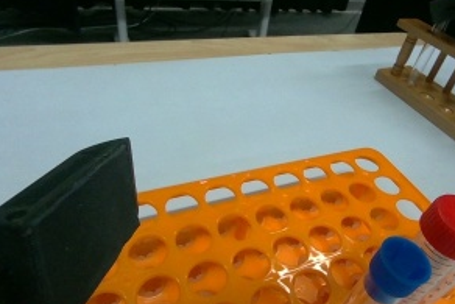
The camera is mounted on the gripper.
To reach the horizontal middle of the picture, the blue cap at (399, 272) must slide left.
Along the camera's depth axis, the blue cap at (399, 272) relative to the orange plastic rack at (254, 245) is closer.
To place the blue cap at (399, 272) at the orange plastic rack at (254, 245), the robot would have to move it horizontally to the left in the image.
